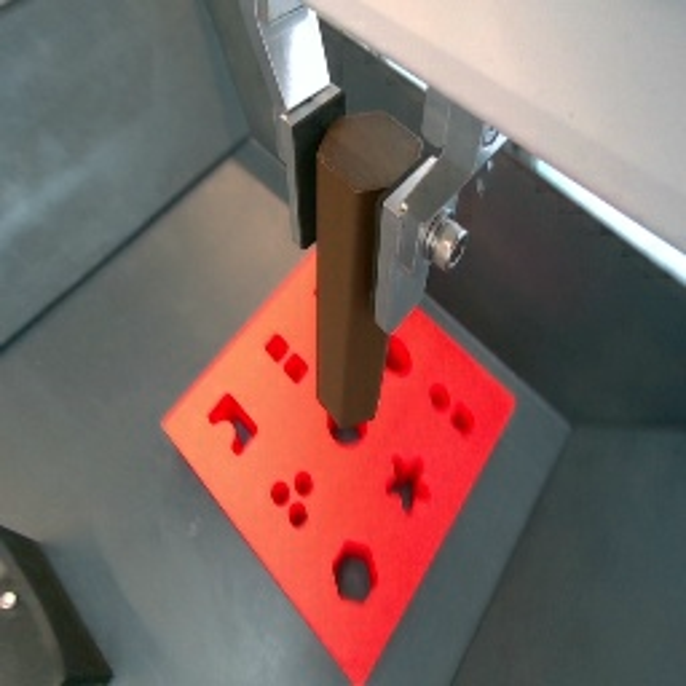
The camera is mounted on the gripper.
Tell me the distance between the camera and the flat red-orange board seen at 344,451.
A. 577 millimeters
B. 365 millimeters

B.

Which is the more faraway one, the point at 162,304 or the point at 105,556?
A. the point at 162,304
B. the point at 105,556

A.

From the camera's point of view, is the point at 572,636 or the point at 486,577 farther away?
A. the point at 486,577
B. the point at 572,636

A.

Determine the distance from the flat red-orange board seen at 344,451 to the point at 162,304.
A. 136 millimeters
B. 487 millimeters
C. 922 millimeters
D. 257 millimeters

D.

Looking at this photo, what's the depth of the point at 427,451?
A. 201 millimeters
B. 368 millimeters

B.

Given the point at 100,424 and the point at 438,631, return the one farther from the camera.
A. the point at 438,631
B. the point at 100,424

B.

